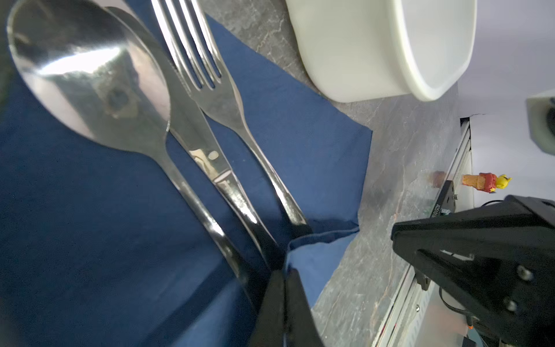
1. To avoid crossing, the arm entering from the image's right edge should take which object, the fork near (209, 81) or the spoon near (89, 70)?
the fork
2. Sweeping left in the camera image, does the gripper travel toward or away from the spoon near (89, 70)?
toward
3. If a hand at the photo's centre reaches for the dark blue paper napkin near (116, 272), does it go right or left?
left
